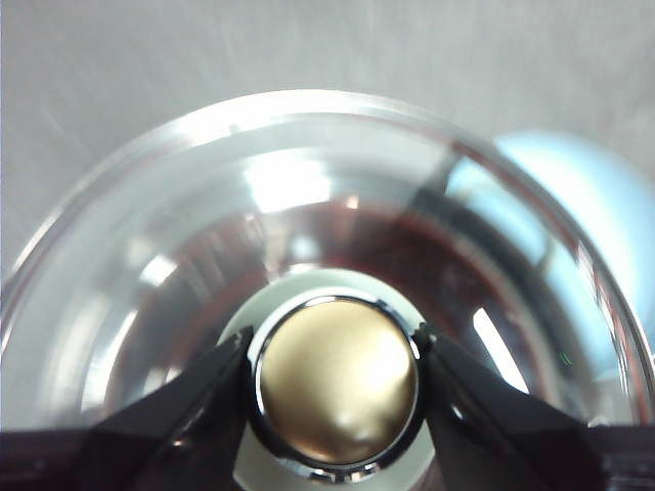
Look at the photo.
* **greater camera distance (point 300,359, point 565,225):** point 565,225
* **point 155,98 distance to camera:** 46cm
* **range to point 417,103:** 48cm
* **3D distance between point 136,60 and point 417,103:** 29cm
* **point 78,324 depth from viewpoint:** 21cm
* **point 588,221 distance from lens:** 42cm
